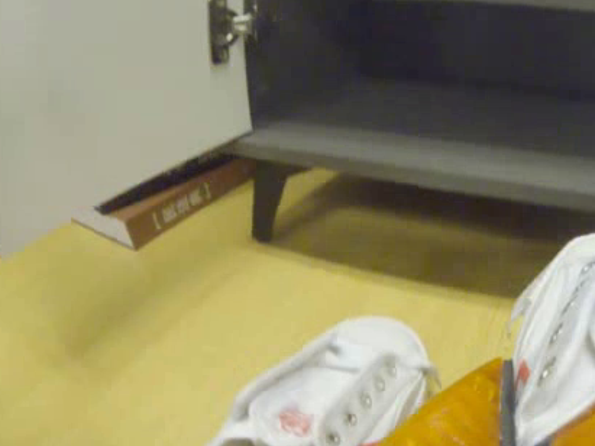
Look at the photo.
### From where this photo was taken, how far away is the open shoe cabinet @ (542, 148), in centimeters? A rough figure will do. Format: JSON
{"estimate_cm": 30}

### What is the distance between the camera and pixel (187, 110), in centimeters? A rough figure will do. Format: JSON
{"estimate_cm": 36}

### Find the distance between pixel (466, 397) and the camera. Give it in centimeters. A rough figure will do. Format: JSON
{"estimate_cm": 12}

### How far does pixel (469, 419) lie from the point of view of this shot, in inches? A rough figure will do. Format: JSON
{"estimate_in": 4}

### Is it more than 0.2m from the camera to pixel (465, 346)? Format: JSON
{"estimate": true}

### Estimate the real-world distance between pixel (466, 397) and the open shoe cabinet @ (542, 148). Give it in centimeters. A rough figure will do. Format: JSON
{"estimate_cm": 26}

